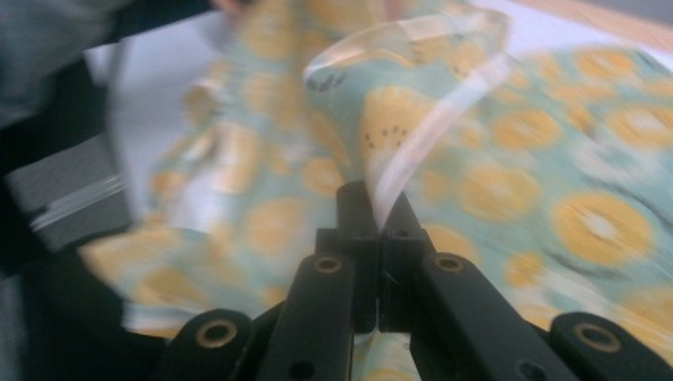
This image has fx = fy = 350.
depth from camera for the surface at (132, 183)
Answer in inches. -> 11.8
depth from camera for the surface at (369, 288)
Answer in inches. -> 3.2
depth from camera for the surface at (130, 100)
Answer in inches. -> 15.1
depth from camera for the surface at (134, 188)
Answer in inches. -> 11.6
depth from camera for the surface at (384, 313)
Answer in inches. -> 3.2
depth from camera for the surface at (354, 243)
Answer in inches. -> 3.3
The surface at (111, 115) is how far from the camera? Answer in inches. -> 14.5
